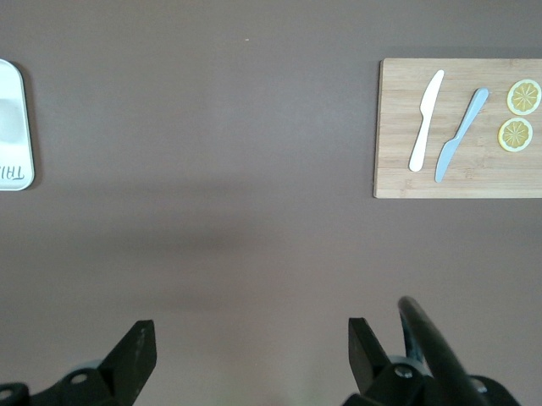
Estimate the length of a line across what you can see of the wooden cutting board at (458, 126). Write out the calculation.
True size ≈ 23.6 cm
Edges: (458, 59), (458, 197)
Apparent size = 197 − 59 = 138 px
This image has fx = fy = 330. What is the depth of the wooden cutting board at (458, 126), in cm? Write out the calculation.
Distance from the camera = focal length × true size / apparent size = 330 × 23.6 / 138 = 56.4 cm
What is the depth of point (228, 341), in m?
0.644
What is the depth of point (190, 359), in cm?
65.0
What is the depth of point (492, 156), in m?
0.575
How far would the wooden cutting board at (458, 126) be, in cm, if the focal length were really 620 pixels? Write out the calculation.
Distance from the camera = focal length × true size / apparent size = 620 × 23.6 / 138 = 106.0 cm
